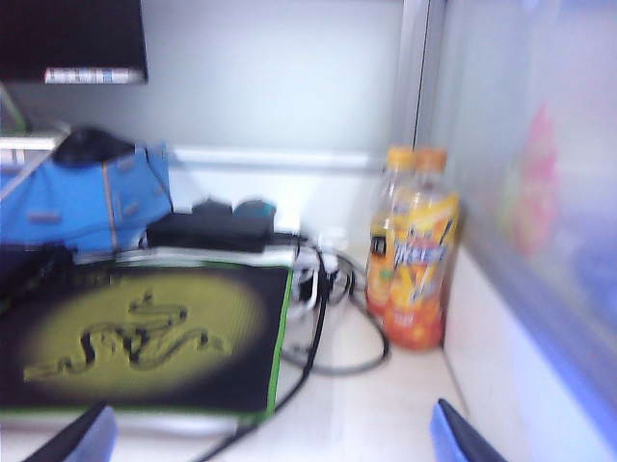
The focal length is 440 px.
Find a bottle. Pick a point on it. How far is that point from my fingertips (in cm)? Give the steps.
Where the fingertips would meet: pixel (273, 400), depth ~ 9.6 cm
Bottle: pixel (425, 230), depth ~ 43.4 cm
Forward = object depth - fingertip depth = 43.4 - 9.6 = 33.8 cm
Right of the fingertips ~ 12.0 cm
Down from the fingertips ~ -3.6 cm
Distance = sqrt(forward**2 + right**2 + down**2) = sqrt(33.8**2 + 12.0**2 + (-3.6)**2) = 36.0 cm
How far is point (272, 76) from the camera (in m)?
0.692
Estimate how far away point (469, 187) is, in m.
0.462
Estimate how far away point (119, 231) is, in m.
0.568
